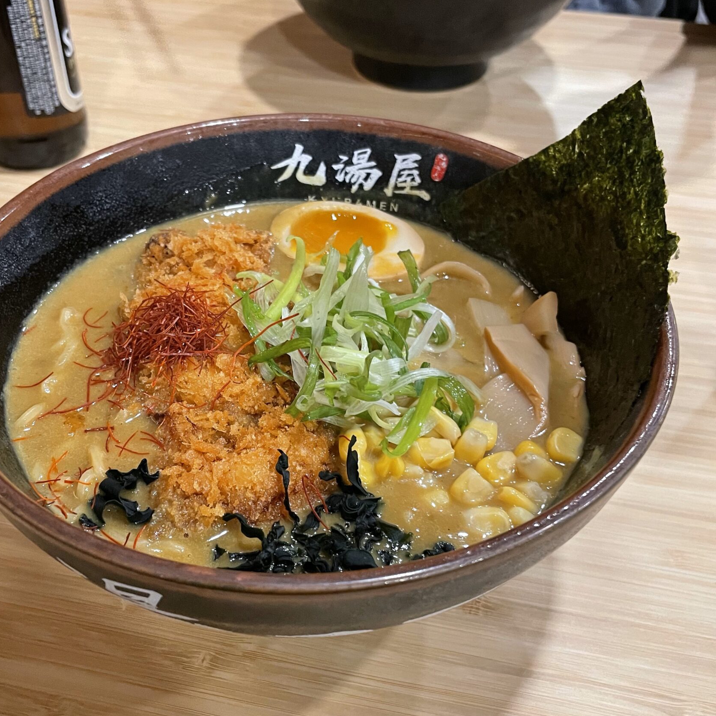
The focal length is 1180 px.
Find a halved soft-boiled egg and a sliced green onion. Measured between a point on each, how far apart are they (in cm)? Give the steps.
Halved soft-boiled egg: at (349, 233), depth: about 43.3 cm
Sliced green onion: at (288, 284), depth: about 38.5 cm
Gap across the image: about 3.1 cm
Depth gap = 43.3 - 38.5 = 4.8 cm
Distance = sqrt(gap across the image^2 + depth gap^2) = sqrt(3.1^2 + 4.8^2) = 5.7 cm
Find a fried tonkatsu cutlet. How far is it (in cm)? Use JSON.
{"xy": [221, 394], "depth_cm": 36.1}
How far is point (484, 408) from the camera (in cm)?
36.8
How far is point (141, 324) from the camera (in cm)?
38.2
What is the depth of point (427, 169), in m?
0.418
